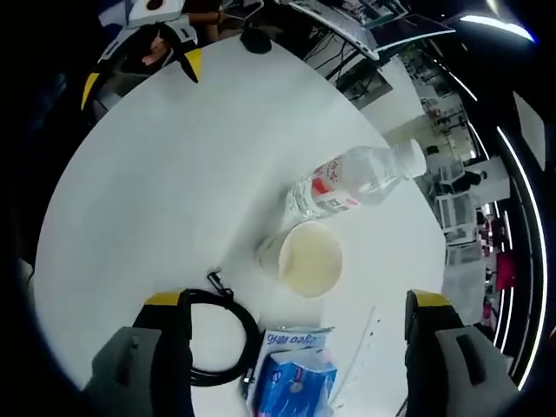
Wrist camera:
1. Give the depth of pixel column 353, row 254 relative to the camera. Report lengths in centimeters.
31.0
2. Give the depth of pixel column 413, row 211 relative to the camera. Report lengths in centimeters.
50.3
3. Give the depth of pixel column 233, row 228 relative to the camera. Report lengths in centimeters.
21.0
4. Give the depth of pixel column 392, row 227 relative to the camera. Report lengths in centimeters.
40.5
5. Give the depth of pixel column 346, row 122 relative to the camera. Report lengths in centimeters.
38.8
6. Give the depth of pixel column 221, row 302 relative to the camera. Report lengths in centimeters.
17.0
